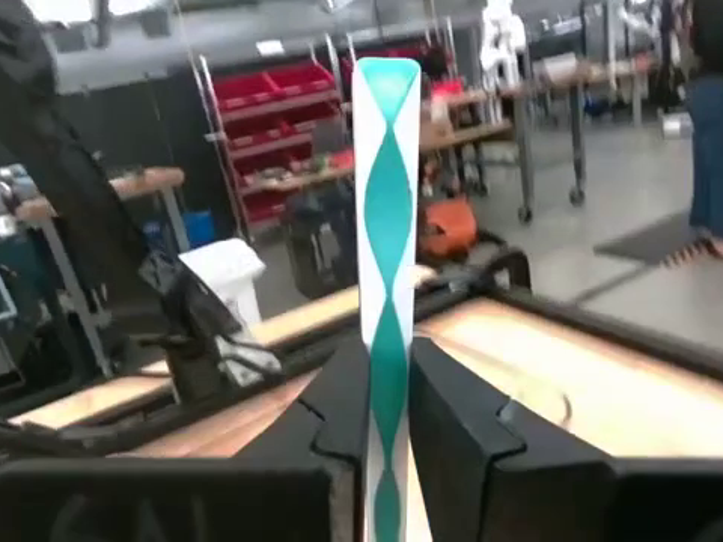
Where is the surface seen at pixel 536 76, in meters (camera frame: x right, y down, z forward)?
(1.205, -1.345, 3.420)

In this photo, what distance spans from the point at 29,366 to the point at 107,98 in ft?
7.66

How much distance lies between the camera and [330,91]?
4074 millimetres

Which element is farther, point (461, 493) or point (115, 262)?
point (115, 262)

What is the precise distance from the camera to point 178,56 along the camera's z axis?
3.79m

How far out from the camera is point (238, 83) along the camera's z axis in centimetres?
387.9

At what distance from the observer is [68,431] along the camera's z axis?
456mm

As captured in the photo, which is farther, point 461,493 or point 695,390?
point 695,390

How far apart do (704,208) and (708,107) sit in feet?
1.78

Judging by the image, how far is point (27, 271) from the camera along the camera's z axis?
2040 millimetres

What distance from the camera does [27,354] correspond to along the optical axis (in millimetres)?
2143

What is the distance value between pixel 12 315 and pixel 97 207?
6.772 feet

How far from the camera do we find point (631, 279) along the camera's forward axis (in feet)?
8.00

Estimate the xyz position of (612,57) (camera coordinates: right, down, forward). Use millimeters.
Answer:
(2394, -2041, 4770)

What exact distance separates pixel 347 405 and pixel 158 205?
324.2 centimetres

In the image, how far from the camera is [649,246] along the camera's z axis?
2732 mm

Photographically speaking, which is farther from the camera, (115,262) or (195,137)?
(195,137)
